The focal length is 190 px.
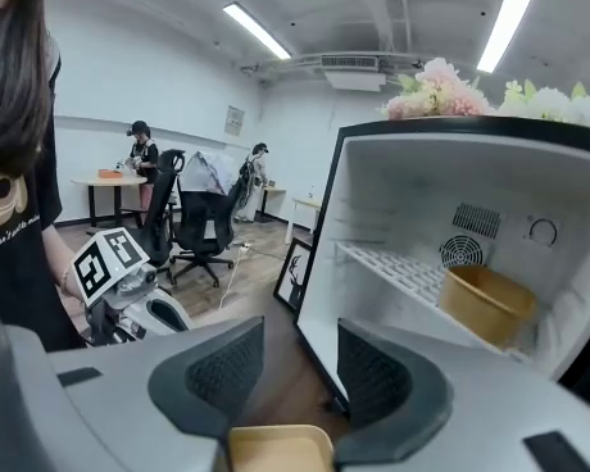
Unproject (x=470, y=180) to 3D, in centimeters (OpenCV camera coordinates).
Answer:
(28.6, -8.8, 24.3)

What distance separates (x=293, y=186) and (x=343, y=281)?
371.4cm

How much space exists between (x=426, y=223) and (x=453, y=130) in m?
0.267

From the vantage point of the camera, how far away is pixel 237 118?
365.3cm

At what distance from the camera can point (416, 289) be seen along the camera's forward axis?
0.243m

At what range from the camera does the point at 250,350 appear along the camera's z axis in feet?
0.284

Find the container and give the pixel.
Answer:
(275, 464)

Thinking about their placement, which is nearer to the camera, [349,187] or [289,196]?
[349,187]

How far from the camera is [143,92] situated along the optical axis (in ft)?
6.649

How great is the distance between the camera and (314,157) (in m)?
3.627

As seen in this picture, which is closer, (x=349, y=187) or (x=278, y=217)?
(x=349, y=187)

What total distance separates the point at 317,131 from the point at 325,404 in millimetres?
4010

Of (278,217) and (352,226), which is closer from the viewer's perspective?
(352,226)

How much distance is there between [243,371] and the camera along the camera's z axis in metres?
0.081

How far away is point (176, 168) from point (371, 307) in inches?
56.22

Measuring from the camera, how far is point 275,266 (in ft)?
7.835

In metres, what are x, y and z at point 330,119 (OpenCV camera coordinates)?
(0.669, -2.233, 3.336)

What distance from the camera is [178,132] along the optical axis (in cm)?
282.0
